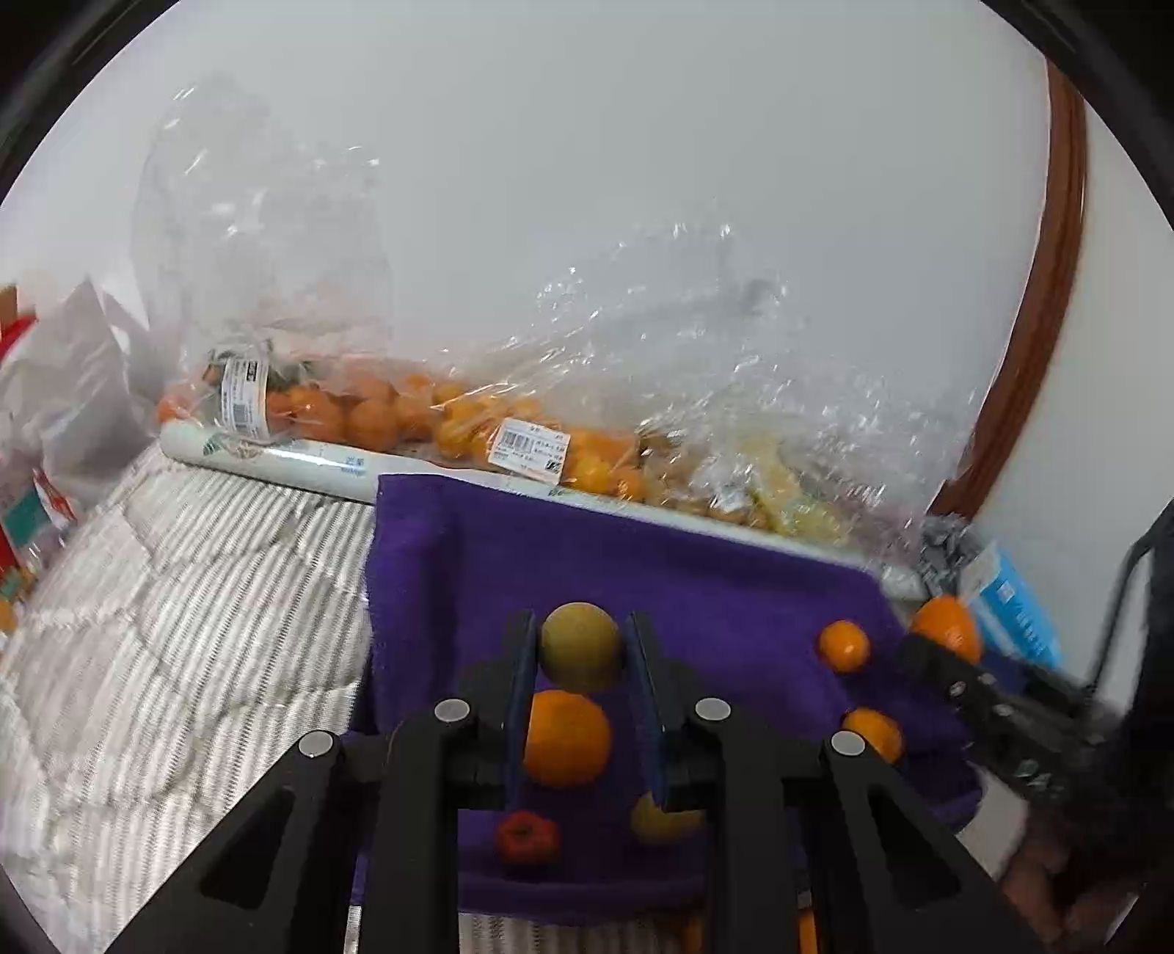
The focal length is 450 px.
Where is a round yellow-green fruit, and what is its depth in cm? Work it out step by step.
Position in the image: (582, 646)
Edges: (580, 602), (580, 692)
Apparent size = 692 − 602 = 90 px
Physical size ≈ 2.4 cm
Depth = focal length × physical size / apparent size = 450 × 2.4 / 90 = 12.0 cm
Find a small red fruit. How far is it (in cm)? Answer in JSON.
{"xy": [527, 837], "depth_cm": 12.3}
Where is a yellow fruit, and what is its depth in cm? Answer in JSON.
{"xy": [661, 820], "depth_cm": 13.7}
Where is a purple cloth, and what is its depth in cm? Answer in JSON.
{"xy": [720, 588], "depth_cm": 28.3}
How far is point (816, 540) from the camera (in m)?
0.32
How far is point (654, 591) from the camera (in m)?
0.27
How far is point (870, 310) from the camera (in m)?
0.38
